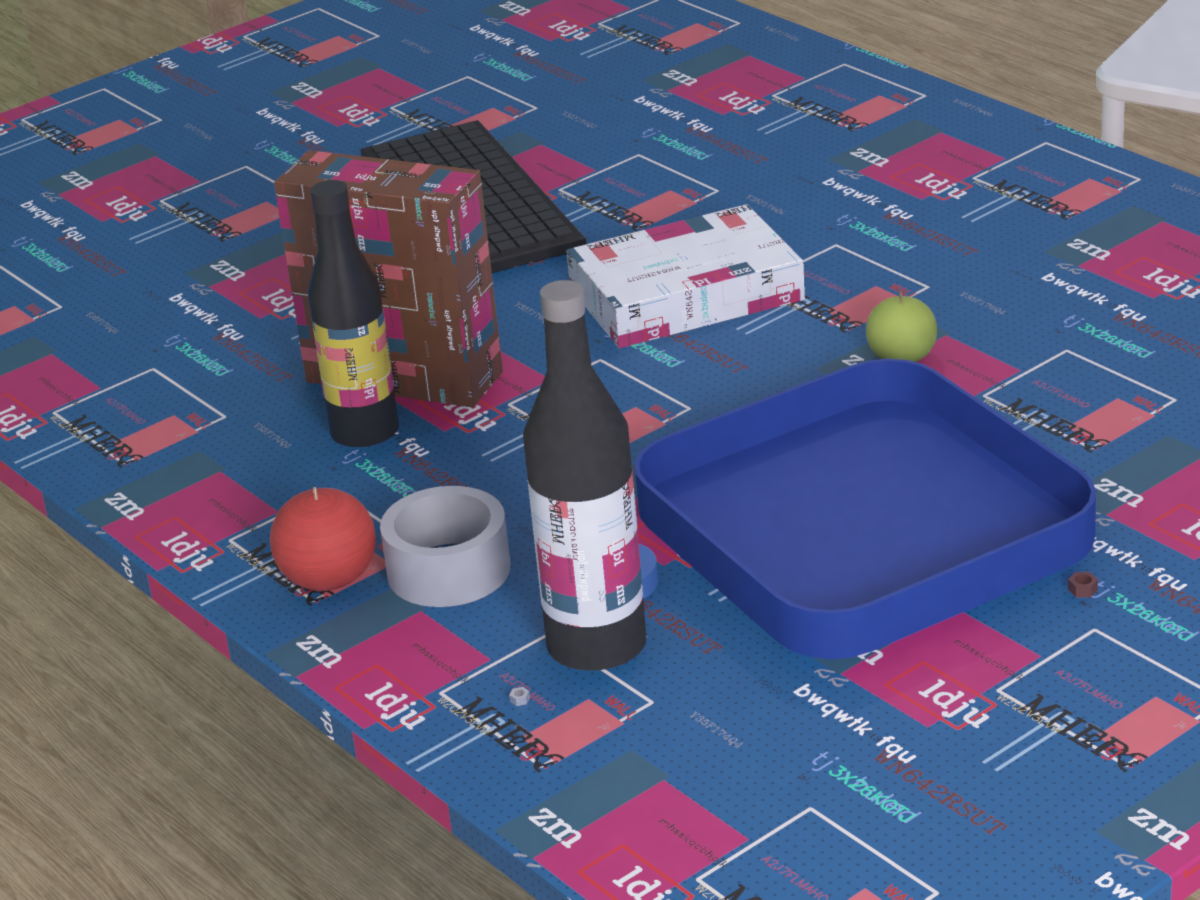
> Not the pixel distance, the real one: how far is the nut at pixel (1083,584) from the tray at pixel (864,506)?
1) 0.35 meters 2) 0.20 meters
2
> Say whether pixel (854,830) sits closer to the lens than the bottle at pixel (349,327) does.
1) No 2) Yes
2
> How far away does the tray at pixel (864,506) sit from the point where this was shot?
1) 0.99 meters 2) 2.14 meters 3) 1.45 meters 4) 3.15 meters
2
